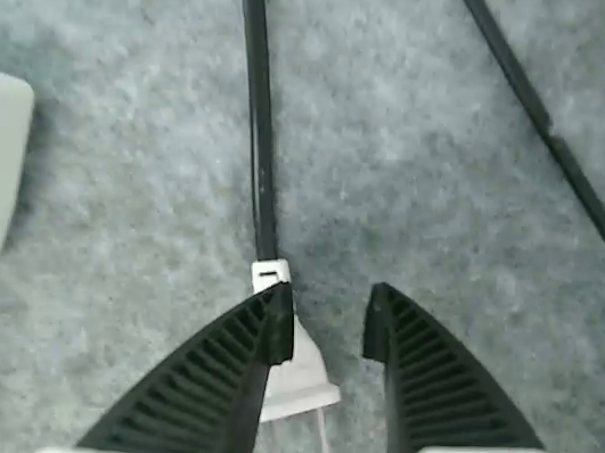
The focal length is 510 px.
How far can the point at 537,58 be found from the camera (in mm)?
131

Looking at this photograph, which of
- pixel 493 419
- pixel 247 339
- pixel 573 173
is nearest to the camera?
pixel 493 419

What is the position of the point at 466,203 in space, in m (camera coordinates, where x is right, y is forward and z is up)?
(0.044, 0.135, 0.006)

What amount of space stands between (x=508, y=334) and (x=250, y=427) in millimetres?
76

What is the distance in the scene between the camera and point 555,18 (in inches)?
5.12

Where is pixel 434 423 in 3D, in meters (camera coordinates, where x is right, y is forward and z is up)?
(0.022, 0.085, -0.033)

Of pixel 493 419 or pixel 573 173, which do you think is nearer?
pixel 493 419

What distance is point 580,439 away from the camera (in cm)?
13.8

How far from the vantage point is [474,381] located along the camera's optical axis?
0.092 meters

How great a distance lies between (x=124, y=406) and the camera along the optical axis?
0.088 meters

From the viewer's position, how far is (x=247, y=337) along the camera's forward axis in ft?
0.355

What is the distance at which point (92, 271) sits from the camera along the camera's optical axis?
14.2cm

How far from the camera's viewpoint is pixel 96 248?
0.141m

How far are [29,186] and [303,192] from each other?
0.072 metres

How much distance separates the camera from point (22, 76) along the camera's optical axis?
0.139 m

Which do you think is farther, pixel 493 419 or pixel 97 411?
pixel 97 411

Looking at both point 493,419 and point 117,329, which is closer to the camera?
point 493,419

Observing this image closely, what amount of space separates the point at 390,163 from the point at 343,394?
0.064 metres

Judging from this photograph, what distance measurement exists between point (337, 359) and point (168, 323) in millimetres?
47

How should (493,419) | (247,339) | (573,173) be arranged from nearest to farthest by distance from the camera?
(493,419)
(247,339)
(573,173)

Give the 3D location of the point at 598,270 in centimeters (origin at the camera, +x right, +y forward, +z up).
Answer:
(8.0, 13.4, -1.2)

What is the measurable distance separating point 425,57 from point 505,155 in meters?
0.033

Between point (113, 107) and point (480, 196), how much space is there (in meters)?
0.100
